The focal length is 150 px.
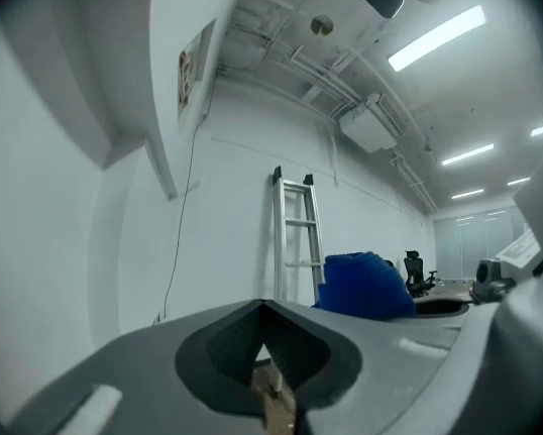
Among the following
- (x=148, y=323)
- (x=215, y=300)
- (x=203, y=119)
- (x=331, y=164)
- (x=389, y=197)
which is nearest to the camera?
(x=148, y=323)

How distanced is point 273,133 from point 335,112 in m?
1.071

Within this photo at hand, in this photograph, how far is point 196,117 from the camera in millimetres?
1022

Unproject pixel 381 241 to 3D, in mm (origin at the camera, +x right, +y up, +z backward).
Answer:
(1802, -386, -2202)

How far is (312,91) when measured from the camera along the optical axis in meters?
1.563

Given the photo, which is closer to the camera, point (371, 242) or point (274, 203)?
point (274, 203)

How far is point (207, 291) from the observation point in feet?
3.383

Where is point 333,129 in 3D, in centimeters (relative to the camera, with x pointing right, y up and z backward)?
(97.4, 136.2, -210.7)

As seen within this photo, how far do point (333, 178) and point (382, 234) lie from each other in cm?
135.7

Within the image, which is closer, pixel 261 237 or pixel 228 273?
pixel 228 273

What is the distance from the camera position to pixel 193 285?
0.992 meters

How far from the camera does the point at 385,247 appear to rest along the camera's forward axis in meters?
2.241

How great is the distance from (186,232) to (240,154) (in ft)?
2.826

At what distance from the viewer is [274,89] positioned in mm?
1499

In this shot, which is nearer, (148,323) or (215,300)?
(148,323)

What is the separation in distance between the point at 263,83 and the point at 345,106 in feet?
3.641

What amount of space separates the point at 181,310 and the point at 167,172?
0.970 metres

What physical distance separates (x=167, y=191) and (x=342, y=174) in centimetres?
209.3

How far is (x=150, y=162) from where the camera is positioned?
48.0cm

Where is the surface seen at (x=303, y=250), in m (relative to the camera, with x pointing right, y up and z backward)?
(0.322, -0.334, -1.496)

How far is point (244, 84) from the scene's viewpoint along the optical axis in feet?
4.645

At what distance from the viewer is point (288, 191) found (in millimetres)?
1481

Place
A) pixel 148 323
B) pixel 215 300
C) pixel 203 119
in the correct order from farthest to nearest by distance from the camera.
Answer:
pixel 203 119
pixel 215 300
pixel 148 323
